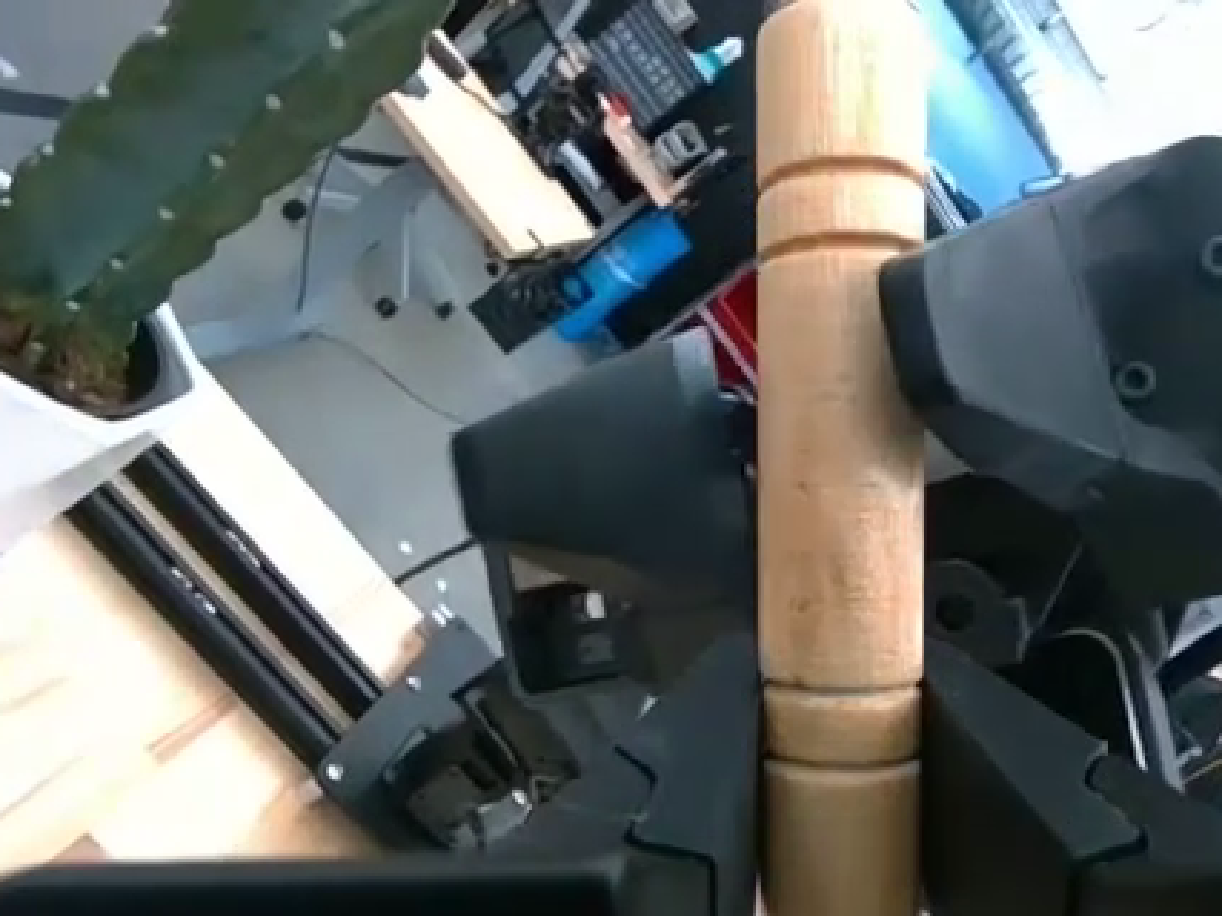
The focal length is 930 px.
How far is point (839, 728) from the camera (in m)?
0.09
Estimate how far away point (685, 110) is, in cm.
434.0
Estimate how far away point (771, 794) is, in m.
0.09
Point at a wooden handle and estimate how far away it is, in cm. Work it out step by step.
Pixel: (839, 67)
Endpoints: (759, 482), (922, 482)
Size in pixels = 922 - 759 = 163 px
Actual size ≈ 1.6 cm
Depth = focal length · actual size / size in pixels = 930 · 1.6 / 163 = 9.1 cm
